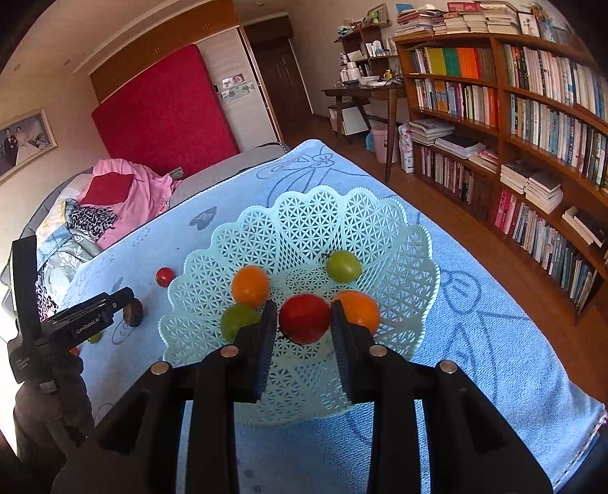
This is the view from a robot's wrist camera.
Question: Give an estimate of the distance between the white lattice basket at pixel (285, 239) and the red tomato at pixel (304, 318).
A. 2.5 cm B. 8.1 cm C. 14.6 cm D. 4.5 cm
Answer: C. 14.6 cm

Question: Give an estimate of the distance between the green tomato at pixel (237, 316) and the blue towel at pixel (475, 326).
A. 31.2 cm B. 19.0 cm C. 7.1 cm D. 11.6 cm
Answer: B. 19.0 cm

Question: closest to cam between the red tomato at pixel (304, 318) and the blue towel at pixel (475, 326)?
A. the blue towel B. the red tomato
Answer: B. the red tomato

